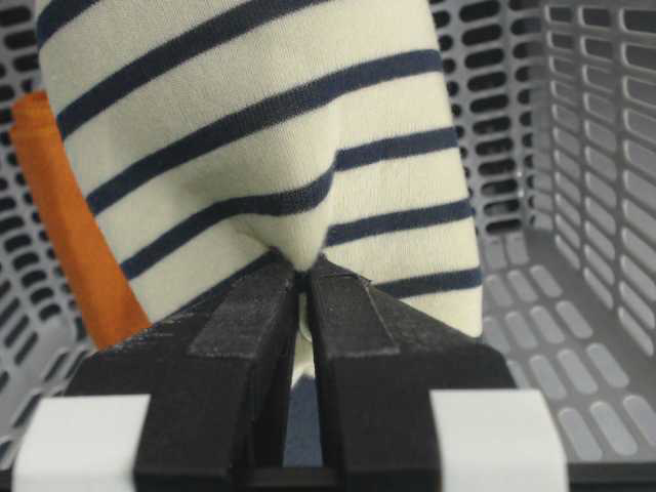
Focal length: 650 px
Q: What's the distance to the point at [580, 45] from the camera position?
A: 34.7cm or so.
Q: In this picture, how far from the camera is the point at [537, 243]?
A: It's 44.8cm away.
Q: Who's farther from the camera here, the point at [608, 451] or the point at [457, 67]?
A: That would be the point at [457, 67].
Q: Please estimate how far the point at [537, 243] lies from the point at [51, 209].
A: About 31.0cm apart.
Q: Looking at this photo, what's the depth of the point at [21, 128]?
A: Looks like 31.4cm.
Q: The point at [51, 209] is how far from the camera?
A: Estimated at 33.4cm.
